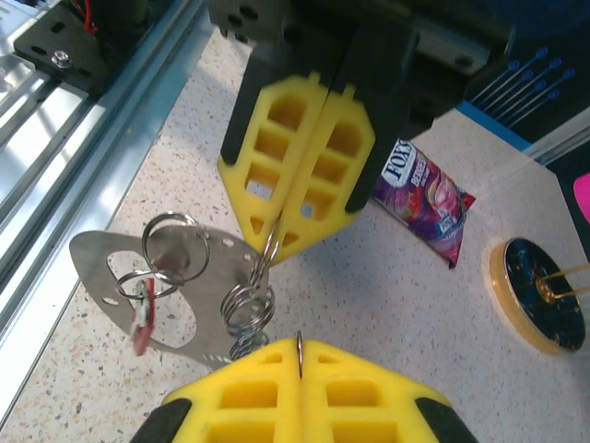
1. Does nudging the purple snack packet at [423, 199] toward the left edge of the picture mean closing in on the coiled spring at [247, 314] sideways?
Yes.
2. If a portrait-mode effect kept the foreground crisp and blurred the background, which of the purple snack packet at [423, 199] or the coiled spring at [247, 314] would end up sharper?
The coiled spring.
3. A tool is carried from the purple snack packet at [423, 199] straight over to the coiled spring at [247, 314]. Does it head left or right in the picture?
Left.
